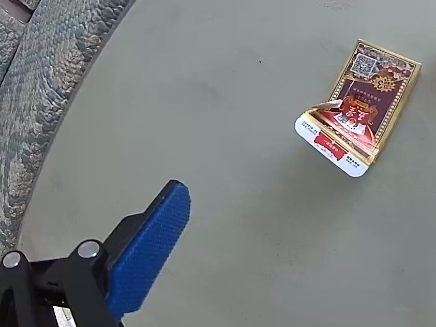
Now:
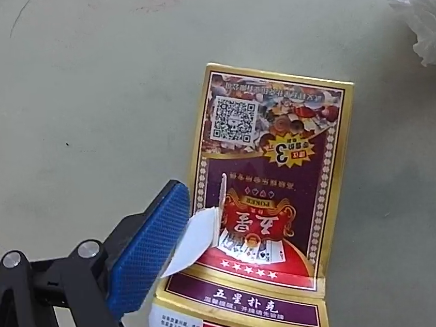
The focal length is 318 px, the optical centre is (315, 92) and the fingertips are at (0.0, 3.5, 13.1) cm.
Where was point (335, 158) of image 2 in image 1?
[403, 93]
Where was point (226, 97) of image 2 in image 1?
[363, 54]
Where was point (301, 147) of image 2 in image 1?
[389, 84]
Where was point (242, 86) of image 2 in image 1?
[371, 52]
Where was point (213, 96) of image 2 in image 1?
[357, 53]
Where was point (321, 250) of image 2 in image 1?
[382, 136]
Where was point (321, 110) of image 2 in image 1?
[403, 71]
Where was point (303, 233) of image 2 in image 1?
[377, 124]
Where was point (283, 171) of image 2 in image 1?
[378, 92]
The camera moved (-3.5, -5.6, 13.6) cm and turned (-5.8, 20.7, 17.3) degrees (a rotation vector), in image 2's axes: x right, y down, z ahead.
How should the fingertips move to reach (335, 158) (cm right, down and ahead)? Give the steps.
Match in image 1: (403, 93)
Lens distortion: small
Corrected for the turn = (403, 93) rotated by (5.8, -20.7, -17.3) degrees = (279, 53)
Shift in y = 53 - 158 = -105 px
Pixels from centre = 53 - 92 = -39 px
Depth = (focal length × move down - pixels from centre × move ahead) / shift = (318 × (-5.6) - (-39) × 13.6) / (-105) = (-1780.8 - (-530.4)) / (-105) = -1250.4 / (-105) = 11.9 cm
Right of the camera = (x - centre x) × depth / focal length = (335 - 315) × 11.9 / 318 = 0.7 cm
Down from the camera = (y - centre y) × depth / focal length = (158 - 92) × 11.9 / 318 = 2.5 cm
Offset = (right, down, depth) - fingertips = (0.7, 2.5, 11.9) - (0.0, 3.5, 13.1) = (0.7, -1.0, -1.2) cm
Would the fingertips close on that exact spot? maybe
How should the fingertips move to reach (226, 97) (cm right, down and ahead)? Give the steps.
Match in image 1: (363, 54)
Lens distortion: small
Corrected for the turn = (363, 54) rotated by (5.8, -20.7, -17.3) degrees = (229, 25)
Shift in y = 25 - 97 = -72 px
Pixels from centre = 25 - 92 = -67 px
Depth = (focal length × move down - pixels from centre × move ahead) / shift = (318 × (-5.6) - (-67) × 13.6) / (-72) = (-1780.8 - (-911.2)) / (-72) = -869.6 / (-72) = 12.1 cm
Right of the camera = (x - centre x) × depth / focal length = (226 - 315) × 12.1 / 318 = -3.4 cm
Down from the camera = (y - centre y) × depth / focal length = (97 - 92) × 12.1 / 318 = 0.2 cm
Offset = (right, down, depth) - fingertips = (-3.4, 0.2, 12.1) - (0.0, 3.5, 13.1) = (-3.4, -3.3, -1.0) cm
Would the fingertips close on that exact spot? no
